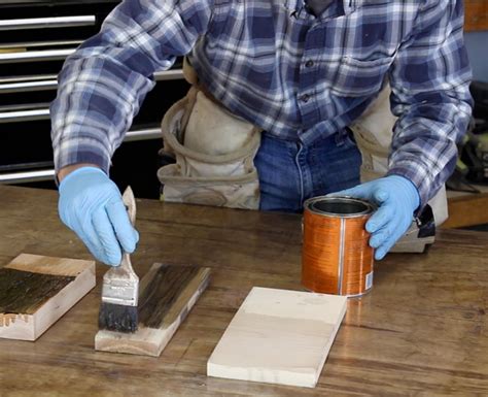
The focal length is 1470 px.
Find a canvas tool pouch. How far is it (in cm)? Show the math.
Position in the image: (209, 155)
Endpoints: (182, 99), (234, 207)
Apparent span = √((234 - 182)² + (207 - 99)²) = 120 px
True span ≈ 21.4 cm
Distance = focal length × true span / apparent span = 1470 × 21.4 / 120 = 262.1 cm
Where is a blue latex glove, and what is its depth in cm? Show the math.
Position in the image: (97, 213)
Endpoints: (72, 171), (120, 260)
Apparent span = √((120 - 72)² + (260 - 171)²) = 101 px
True span ≈ 14.4 cm
Distance = focal length × true span / apparent span = 1470 × 14.4 / 101 = 209.6 cm
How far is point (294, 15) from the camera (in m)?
2.38
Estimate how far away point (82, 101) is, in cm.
222.0
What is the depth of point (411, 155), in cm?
236.4
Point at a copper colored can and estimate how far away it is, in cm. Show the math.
Position in the image: (337, 245)
Endpoints: (334, 197), (340, 294)
Apparent span = √((340 - 334)² + (294 - 197)²) = 97 px
True span ≈ 14.2 cm
Distance = focal length × true span / apparent span = 1470 × 14.2 / 97 = 215.2 cm
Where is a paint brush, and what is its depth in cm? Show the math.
Position in the image: (120, 288)
Endpoints: (116, 331), (131, 189)
Apparent span = √((131 - 116)² + (331 - 189)²) = 143 px
True span ≈ 19.7 cm
Distance = focal length × true span / apparent span = 1470 × 19.7 / 143 = 202.5 cm
